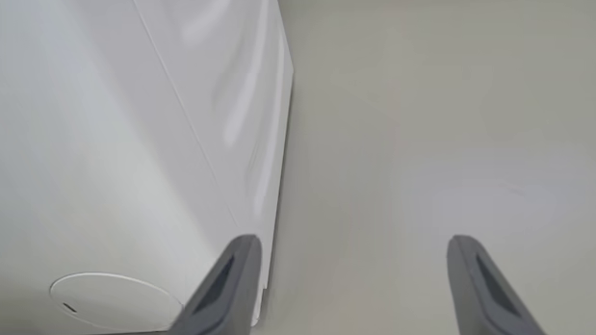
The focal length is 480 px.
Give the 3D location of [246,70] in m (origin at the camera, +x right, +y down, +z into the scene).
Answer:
(-0.048, -0.089, 0.447)

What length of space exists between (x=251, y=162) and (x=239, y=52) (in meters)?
0.098

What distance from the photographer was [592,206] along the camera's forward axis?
0.462m

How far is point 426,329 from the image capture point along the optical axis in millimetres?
410

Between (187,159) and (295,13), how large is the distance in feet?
2.063

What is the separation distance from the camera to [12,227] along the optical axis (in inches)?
12.82

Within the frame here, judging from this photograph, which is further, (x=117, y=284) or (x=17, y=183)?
(x=117, y=284)

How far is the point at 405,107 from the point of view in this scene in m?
0.626

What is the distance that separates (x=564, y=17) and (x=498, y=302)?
0.774 metres

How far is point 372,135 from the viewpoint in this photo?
602 mm

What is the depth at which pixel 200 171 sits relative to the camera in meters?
0.323

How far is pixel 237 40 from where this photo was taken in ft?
1.400

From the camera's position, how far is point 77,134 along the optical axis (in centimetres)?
25.6

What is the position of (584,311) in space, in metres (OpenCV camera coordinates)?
(0.246, 0.124, 0.391)

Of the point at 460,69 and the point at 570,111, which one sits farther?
the point at 460,69

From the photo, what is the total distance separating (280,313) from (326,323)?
46mm
